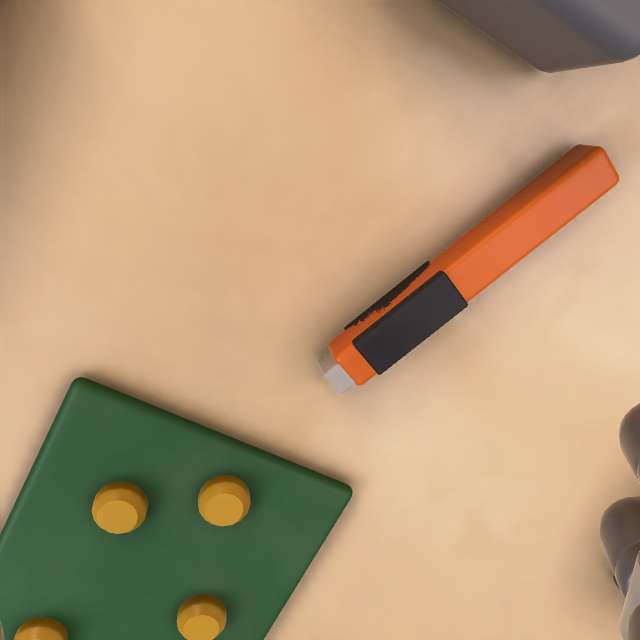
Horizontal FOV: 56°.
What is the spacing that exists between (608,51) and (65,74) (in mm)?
176

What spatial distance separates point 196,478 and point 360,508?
78 mm

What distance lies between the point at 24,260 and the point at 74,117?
5.6 centimetres

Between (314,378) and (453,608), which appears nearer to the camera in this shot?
(314,378)

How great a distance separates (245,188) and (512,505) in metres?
0.20

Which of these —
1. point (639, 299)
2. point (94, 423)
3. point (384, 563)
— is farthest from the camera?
point (384, 563)

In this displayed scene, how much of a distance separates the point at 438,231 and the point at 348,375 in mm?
69

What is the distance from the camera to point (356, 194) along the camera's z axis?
0.24 m

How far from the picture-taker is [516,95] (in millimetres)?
233

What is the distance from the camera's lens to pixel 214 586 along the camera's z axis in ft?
0.90

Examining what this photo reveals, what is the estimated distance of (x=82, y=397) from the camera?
0.24 meters

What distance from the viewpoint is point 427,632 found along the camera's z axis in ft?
1.02

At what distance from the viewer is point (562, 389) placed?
27.7 cm

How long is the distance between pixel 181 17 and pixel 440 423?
194 millimetres

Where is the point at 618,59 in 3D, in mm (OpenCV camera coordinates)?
(89, -78, 181)

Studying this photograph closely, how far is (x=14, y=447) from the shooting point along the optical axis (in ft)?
0.82

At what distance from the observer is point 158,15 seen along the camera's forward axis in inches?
8.17

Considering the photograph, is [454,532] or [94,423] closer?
[94,423]

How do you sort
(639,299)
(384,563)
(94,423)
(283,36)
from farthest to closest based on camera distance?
(384,563), (639,299), (94,423), (283,36)

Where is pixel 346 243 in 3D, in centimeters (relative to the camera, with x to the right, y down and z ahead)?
(1.1, -3.1, 24.2)

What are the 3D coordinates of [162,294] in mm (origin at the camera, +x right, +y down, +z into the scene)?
(-62, -10, 238)

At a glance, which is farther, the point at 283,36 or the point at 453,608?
the point at 453,608

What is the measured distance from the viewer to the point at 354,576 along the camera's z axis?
0.964ft
